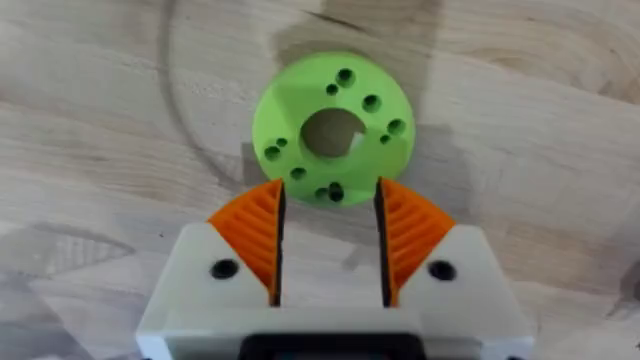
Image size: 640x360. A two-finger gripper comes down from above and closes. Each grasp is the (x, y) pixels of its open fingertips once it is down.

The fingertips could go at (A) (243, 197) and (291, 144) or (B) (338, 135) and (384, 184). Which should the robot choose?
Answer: B

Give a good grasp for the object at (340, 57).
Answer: [[326, 130], [393, 184]]

